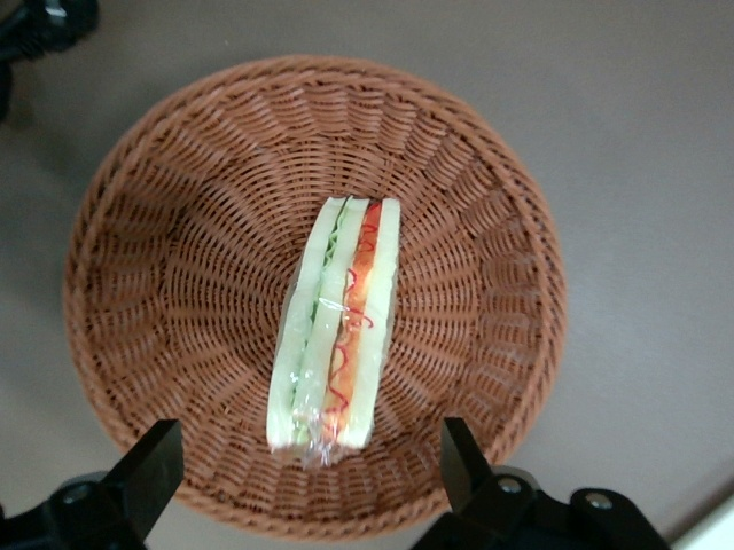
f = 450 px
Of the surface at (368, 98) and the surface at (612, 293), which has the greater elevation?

the surface at (368, 98)

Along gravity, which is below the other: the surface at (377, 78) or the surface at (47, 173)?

the surface at (47, 173)

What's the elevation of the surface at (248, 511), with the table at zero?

5.2 cm

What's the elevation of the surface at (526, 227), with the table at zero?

5.6 cm

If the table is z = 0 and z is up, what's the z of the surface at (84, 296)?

5.3 cm

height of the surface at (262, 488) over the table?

3.8 cm

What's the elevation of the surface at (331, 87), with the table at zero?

4.5 cm

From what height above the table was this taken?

30.7 cm

